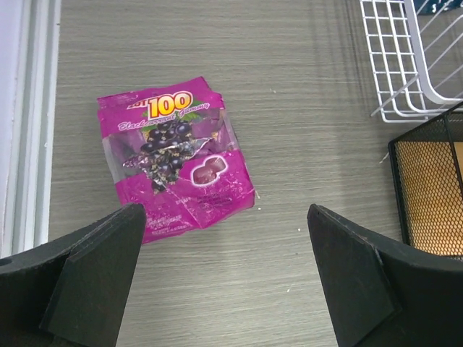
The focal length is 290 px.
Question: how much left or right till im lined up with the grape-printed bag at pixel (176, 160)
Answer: left: 5.0 cm

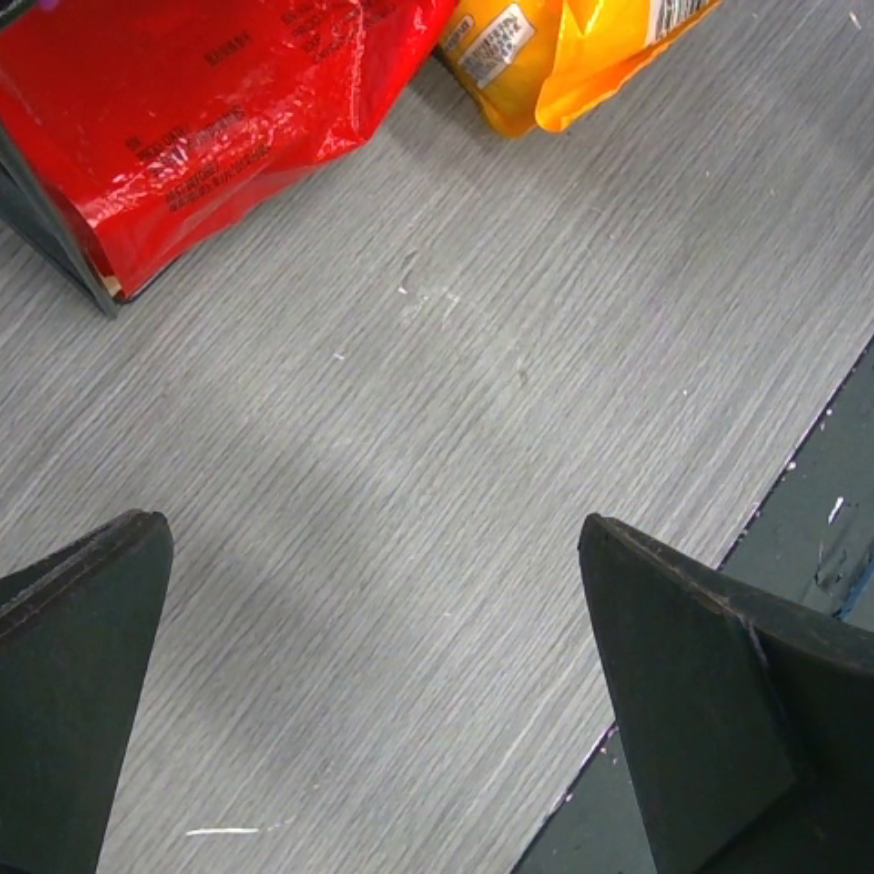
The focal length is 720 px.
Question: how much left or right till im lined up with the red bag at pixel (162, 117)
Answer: left: 5.2 cm

